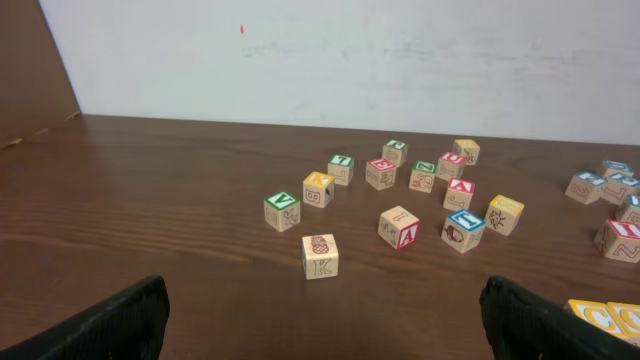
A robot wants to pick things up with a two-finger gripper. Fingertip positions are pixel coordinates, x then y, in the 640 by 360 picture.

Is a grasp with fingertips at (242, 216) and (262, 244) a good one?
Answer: No

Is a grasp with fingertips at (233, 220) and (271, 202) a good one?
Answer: No

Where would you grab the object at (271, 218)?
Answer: [[256, 210], [309, 223]]

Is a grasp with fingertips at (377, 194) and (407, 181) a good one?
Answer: No

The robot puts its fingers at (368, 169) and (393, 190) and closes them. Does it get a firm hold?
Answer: Yes

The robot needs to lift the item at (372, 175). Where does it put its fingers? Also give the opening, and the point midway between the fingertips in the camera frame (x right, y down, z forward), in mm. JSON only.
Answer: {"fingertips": [[362, 186], [399, 174]], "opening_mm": 65, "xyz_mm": [82, 0, 447]}

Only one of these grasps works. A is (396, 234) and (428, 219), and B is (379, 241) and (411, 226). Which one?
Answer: B

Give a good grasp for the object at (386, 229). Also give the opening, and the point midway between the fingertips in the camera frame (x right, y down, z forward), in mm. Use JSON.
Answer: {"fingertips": [[378, 247], [421, 227]], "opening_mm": 63, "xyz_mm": [85, 61, 351]}

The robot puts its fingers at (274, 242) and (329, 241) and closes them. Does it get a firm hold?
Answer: No

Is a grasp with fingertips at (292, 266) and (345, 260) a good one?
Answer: Yes

